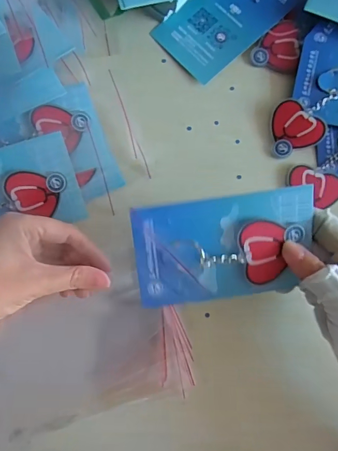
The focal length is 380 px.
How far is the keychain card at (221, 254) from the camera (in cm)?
28.6
